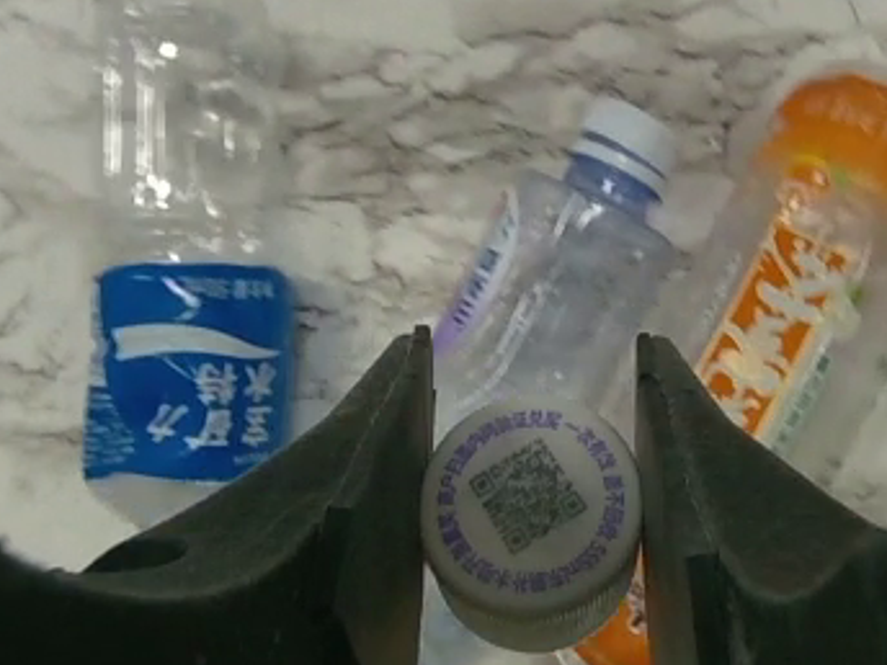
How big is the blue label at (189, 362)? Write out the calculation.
Physical span ≈ 6.6 cm
Opposite edges: (187, 477), (192, 264)
Span in the image = sqrt((192 - 187)^2 + (477 - 264)^2) = 213 px
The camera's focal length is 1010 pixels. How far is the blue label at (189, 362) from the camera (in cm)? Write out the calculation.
Distance = focal length * physical span / span in the image = 1010 * 6.6 / 213 = 31.3 cm
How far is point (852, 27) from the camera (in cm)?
33.4
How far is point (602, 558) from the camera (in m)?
0.121
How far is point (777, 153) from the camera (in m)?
0.278
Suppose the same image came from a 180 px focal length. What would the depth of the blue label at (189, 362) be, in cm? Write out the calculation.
Distance = focal length * physical span / span in the image = 180 * 6.6 / 213 = 5.6 cm
